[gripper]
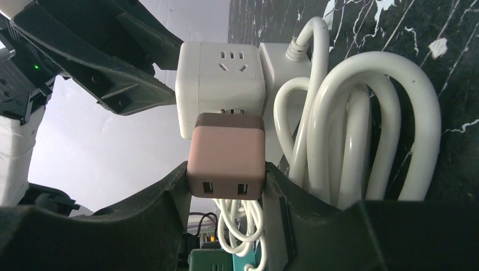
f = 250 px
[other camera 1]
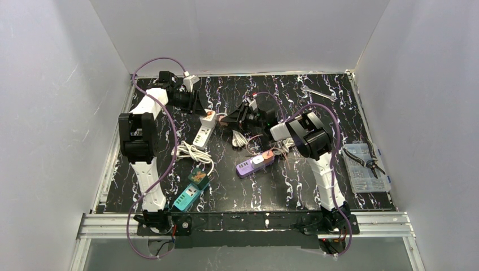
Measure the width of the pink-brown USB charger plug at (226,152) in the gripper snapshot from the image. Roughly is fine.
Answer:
about 4 cm
